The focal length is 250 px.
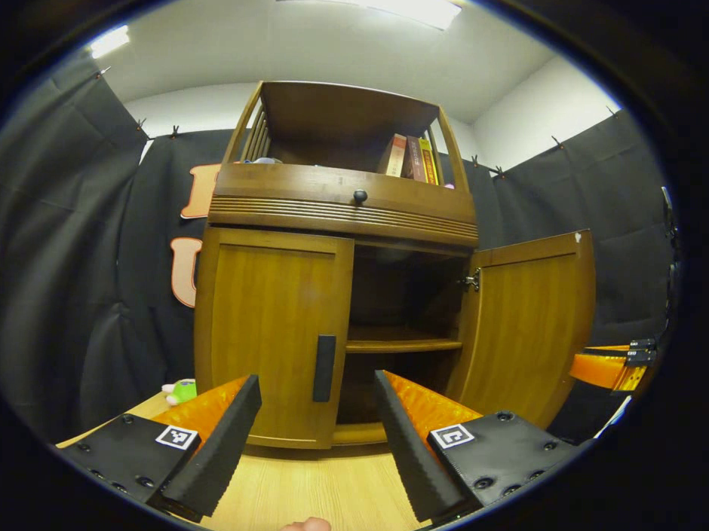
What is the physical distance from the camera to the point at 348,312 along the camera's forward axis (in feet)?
1.35

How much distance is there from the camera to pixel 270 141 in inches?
30.90

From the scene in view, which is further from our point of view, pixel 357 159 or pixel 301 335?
pixel 357 159

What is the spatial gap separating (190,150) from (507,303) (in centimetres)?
132.8

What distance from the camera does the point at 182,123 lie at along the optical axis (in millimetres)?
1135

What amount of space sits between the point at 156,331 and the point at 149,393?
354mm

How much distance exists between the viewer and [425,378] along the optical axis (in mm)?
582

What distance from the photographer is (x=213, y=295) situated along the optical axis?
355mm

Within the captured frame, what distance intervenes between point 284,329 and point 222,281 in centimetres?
14.3

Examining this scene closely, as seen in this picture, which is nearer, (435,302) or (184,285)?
(435,302)

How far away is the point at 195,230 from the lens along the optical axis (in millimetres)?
795

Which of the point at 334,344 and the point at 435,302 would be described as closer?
the point at 334,344

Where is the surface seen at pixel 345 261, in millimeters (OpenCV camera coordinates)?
(-15, -7, 420)

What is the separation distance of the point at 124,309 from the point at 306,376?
0.86 m

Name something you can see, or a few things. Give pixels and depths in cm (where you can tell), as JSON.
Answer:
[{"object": "black vertical handle", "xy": [324, 367], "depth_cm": 36.1}, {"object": "tabletop", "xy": [316, 489]}, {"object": "green plush toy", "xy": [182, 390], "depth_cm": 47.7}, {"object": "inner shelf", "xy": [403, 340], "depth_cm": 49.8}, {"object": "wooden shoe cabinet", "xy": [342, 211], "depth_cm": 42.5}]

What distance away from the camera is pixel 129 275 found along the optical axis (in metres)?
0.66

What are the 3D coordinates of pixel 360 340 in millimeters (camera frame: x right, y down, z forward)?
(17, 177, 480)

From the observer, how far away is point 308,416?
0.38m
